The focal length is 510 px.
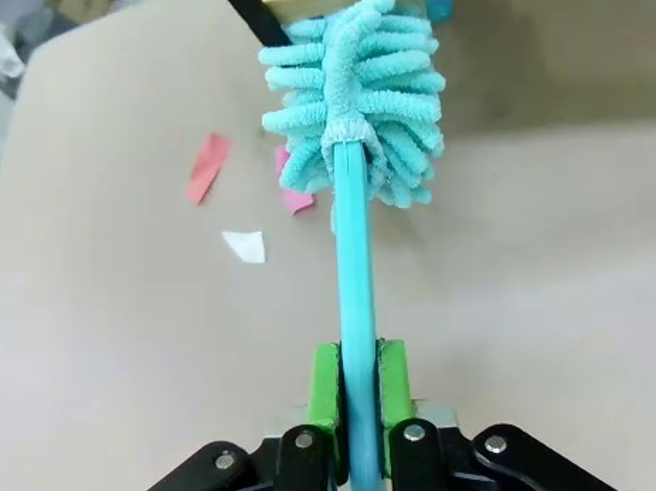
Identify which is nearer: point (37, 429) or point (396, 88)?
point (396, 88)

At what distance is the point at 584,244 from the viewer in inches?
10.21

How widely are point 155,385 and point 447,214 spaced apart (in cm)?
22.1

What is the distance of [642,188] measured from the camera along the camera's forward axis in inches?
9.99

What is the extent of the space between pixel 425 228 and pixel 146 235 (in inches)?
7.88

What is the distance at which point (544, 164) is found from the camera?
0.277 meters

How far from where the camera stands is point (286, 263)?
1.038ft

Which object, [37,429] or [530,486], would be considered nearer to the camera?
[530,486]

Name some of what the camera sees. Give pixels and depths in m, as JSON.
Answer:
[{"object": "teal duster", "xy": [354, 111], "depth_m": 0.153}]

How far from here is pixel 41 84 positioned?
1.524 ft

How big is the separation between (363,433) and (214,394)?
204mm

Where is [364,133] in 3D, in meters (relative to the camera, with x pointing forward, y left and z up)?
(0.152, -0.011, 0.034)

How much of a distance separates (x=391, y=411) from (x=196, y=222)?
260 millimetres

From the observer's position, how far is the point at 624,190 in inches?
10.13

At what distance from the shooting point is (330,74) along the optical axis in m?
0.151

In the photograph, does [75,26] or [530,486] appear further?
[75,26]

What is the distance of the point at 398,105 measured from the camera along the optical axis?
0.507 feet

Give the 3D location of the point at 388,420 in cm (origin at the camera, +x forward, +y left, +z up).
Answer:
(11.4, -1.4, -4.1)
